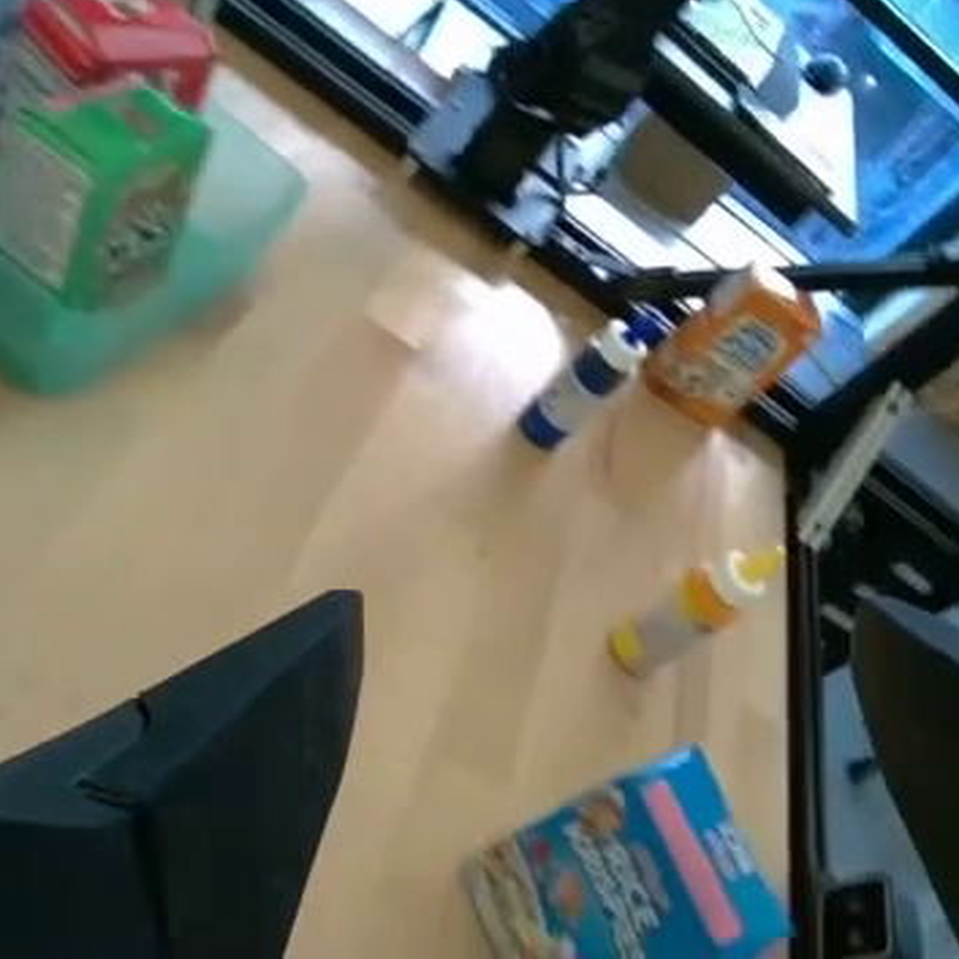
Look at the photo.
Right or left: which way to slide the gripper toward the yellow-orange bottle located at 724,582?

right

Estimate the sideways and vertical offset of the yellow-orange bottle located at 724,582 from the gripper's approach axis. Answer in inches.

right 3.7, down 6.1

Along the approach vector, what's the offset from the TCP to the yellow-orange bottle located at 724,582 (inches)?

12.6

